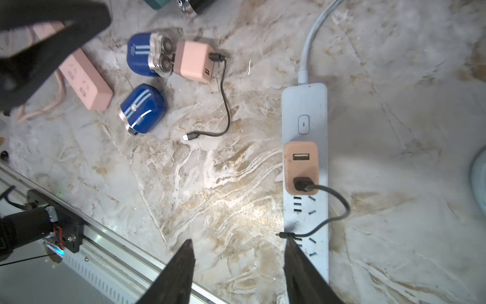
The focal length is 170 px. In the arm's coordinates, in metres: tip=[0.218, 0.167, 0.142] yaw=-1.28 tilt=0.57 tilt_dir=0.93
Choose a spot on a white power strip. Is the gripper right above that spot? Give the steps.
White power strip: pixel (304, 99)
Spot straight below the gripper: (276, 192)
Gap right in the picture ~ 0.032 m
Gap up in the picture ~ 0.097 m
Picture right, in the arm's axes = (cos(yaw), sin(yaw)) = (cos(-1.28), sin(-1.28)) = (0.287, -0.958)
Picture up, in the arm's axes = (-sin(yaw), cos(yaw)) = (0.958, 0.287)
Move = gap right * picture right + gap up * picture up = 0.032 * (0.287, -0.958) + 0.097 * (0.958, 0.287) = (0.102, -0.003) m
New position = tip + move = (0.218, 0.167) + (0.102, -0.003) = (0.320, 0.164) m
Length of the move = sqrt(0.102**2 + (-0.003)**2) = 0.102 m
Lined up (within 0.02 m)? 0.102 >= 0.02, so no
